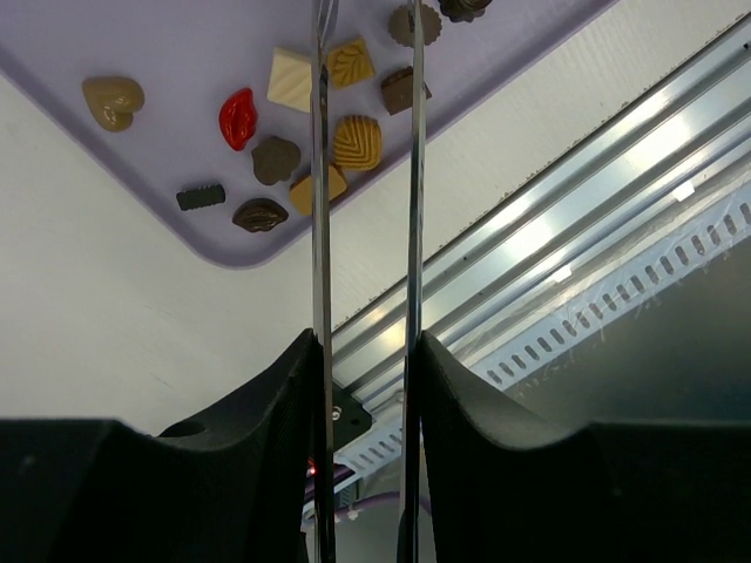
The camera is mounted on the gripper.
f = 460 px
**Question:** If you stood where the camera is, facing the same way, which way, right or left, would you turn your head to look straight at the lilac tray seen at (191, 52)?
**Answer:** left

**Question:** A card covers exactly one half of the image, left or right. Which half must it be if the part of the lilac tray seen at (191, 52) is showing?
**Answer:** right

